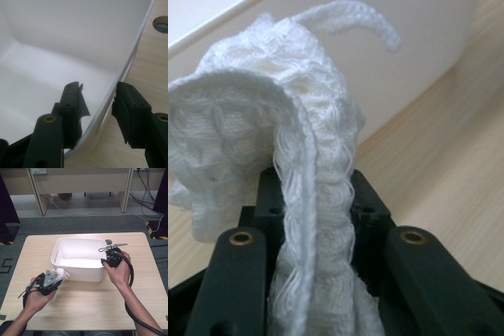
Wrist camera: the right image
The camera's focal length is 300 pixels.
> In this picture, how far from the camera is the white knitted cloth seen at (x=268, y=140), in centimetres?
approx. 9.0cm
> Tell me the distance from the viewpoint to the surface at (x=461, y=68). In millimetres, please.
approx. 276mm
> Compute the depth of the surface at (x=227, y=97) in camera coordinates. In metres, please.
approx. 0.080m
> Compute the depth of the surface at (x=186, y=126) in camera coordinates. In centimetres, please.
approx. 8.3cm
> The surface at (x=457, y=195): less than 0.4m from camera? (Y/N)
Y
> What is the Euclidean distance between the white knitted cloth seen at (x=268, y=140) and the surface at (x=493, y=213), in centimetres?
approx. 16.8cm
